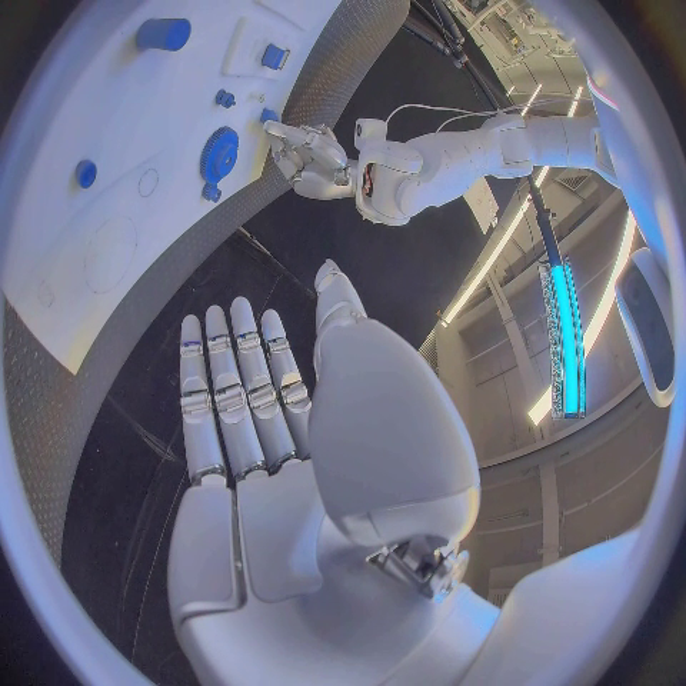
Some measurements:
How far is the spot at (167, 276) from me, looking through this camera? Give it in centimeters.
21.1cm.
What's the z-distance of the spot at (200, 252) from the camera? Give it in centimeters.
27.6cm.
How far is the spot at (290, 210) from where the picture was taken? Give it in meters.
0.917m.
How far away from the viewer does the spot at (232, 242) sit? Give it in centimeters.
85.4cm.
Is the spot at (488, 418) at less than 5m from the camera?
Yes.
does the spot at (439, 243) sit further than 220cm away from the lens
No.
